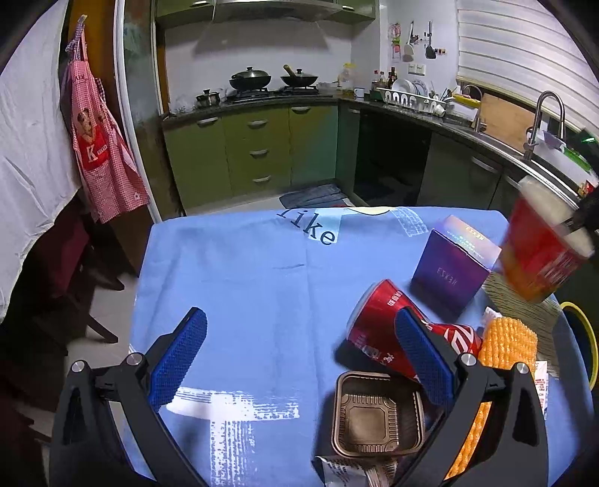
Q1. Is the point at x=189, y=290 located more distant from the camera compared to the purple box at x=451, y=266?
[A] Yes
[B] No
A1. A

Q2. Ranking the point at x=362, y=91 and the blue tablecloth at x=243, y=292 by distance from the camera, which comes out farther?
[A] the point at x=362, y=91
[B] the blue tablecloth at x=243, y=292
A2. A

Q3. The brown plastic tray at x=376, y=414 from the purple box at x=451, y=266, distance?
[A] 15.4cm
[B] 112.4cm
[C] 29.9cm
[D] 58.0cm
A3. A

Q4. Depth comparison between the brown plastic tray at x=376, y=414 and the point at x=206, y=67: which is farther?
[A] the point at x=206, y=67
[B] the brown plastic tray at x=376, y=414
A4. A

Q5. The crushed red soda can at x=374, y=318 closer than 27cm to the lens?
[A] No
[B] Yes
A5. B

Q6. The point at x=119, y=278: less than 47cm from camera?
[A] Yes
[B] No
A6. B

